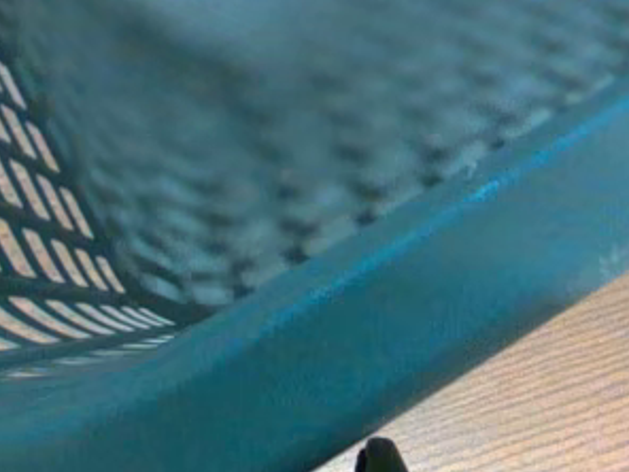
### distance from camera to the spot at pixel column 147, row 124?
~33.3cm

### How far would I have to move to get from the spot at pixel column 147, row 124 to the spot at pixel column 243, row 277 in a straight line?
~8.9cm

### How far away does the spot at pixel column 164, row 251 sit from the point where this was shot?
~32.1cm

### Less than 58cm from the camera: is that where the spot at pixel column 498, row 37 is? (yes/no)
yes

